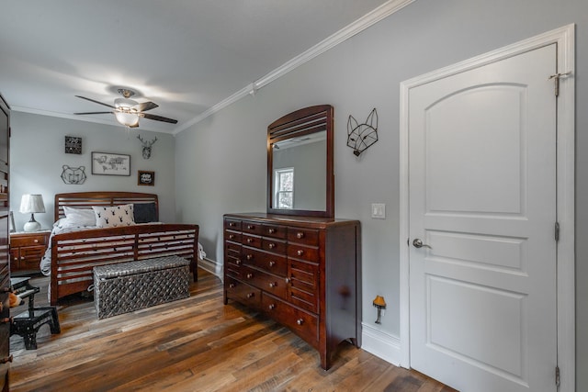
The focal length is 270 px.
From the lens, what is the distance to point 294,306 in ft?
6.99

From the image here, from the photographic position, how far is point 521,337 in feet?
4.78

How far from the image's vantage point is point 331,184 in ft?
7.86

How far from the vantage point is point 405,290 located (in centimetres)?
192

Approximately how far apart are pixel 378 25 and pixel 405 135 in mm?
921

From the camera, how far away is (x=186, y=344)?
220 cm

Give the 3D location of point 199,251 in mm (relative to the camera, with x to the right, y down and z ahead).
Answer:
(-1364, 798, 3873)

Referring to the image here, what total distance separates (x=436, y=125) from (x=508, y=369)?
4.88 ft

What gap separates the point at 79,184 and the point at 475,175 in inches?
230

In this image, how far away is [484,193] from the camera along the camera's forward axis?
1581 millimetres

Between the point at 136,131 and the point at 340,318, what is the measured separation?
5273 mm

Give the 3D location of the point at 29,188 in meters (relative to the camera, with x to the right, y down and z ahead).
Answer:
(-4.30, -0.12, 4.36)

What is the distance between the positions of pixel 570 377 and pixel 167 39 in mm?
3560

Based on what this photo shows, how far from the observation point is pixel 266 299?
94.9 inches

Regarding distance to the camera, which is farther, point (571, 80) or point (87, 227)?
point (87, 227)

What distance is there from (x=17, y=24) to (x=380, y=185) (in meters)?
3.18

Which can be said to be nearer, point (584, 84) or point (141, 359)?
point (584, 84)

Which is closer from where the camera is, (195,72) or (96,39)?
(96,39)

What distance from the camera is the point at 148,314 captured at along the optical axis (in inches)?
109

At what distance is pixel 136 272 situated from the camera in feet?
9.33

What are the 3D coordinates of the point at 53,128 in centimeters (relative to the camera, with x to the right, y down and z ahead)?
(-407, -114, 454)

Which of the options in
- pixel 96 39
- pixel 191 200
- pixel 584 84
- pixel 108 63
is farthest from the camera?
pixel 191 200

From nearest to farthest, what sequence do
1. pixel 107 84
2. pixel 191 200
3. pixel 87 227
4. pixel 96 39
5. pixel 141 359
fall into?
1. pixel 141 359
2. pixel 96 39
3. pixel 107 84
4. pixel 87 227
5. pixel 191 200
